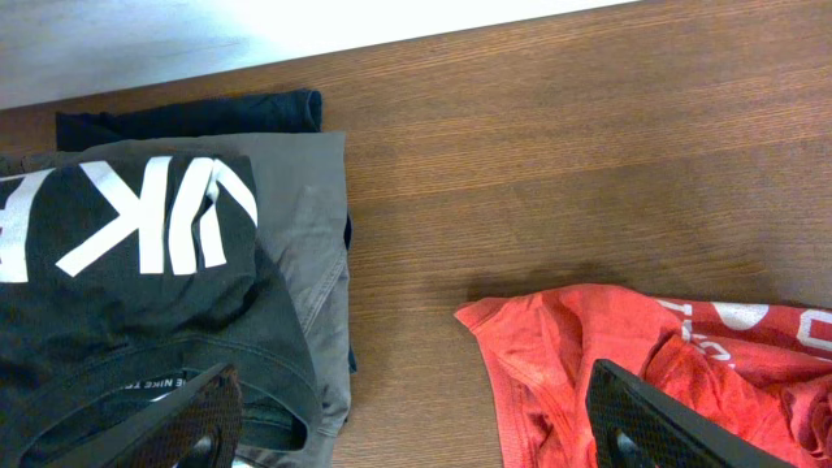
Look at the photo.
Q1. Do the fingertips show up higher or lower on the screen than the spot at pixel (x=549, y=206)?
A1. The fingertips are lower in the picture.

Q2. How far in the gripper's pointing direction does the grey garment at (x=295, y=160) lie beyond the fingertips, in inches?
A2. 9.4 inches or so.

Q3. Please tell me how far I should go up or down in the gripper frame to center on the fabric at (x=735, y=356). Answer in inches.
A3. You'd move 6.0 inches down.

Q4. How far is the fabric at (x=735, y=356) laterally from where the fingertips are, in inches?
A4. From here, 9.6 inches to the right.

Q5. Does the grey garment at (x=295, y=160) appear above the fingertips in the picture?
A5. Yes.

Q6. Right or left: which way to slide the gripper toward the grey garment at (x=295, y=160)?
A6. Left.

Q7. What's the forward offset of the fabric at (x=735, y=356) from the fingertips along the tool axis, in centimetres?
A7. 17.7 centimetres along the approach axis.

